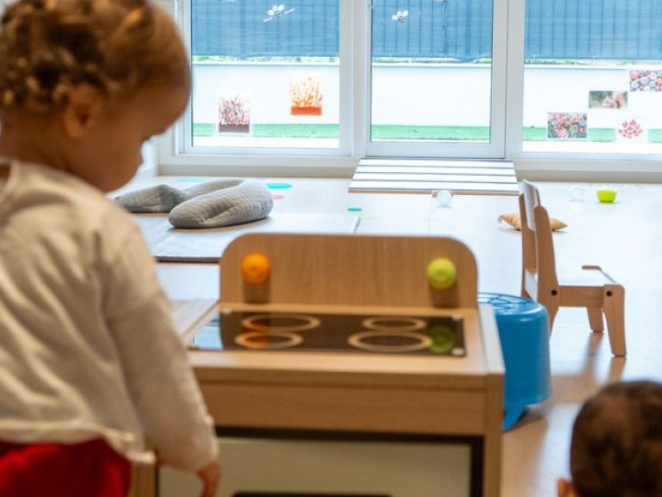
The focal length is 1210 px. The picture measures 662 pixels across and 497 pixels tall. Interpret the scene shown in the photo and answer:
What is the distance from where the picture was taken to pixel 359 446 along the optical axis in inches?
55.4

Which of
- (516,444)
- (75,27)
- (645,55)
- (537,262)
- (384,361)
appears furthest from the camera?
(645,55)

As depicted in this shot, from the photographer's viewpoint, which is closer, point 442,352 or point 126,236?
point 126,236

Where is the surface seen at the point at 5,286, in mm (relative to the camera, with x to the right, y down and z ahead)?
(-298, 35, 1112)

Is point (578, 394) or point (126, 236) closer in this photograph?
point (126, 236)

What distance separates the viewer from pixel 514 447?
2.37 meters

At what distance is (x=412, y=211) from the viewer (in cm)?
584

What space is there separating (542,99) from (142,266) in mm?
6581

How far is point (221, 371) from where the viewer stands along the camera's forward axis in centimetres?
139

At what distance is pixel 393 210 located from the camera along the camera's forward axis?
19.3 feet

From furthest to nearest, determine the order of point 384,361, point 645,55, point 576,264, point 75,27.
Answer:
point 645,55 → point 576,264 → point 384,361 → point 75,27

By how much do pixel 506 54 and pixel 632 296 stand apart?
3.81 m

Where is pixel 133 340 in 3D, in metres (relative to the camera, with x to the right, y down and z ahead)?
(-0.19, 0.09, 1.15)

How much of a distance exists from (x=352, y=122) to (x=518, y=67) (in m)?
1.07

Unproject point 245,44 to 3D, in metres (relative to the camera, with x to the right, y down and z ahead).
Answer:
(-0.54, -1.27, 7.56)

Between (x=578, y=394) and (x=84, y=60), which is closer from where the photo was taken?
(x=84, y=60)

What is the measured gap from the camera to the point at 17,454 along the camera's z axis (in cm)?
113

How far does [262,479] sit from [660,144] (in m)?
6.48

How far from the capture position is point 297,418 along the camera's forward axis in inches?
54.9

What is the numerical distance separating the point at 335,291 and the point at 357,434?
0.93 feet

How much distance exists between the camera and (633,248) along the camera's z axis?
477cm

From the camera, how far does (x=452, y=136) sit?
7.57 m

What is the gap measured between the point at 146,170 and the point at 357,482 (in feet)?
20.0
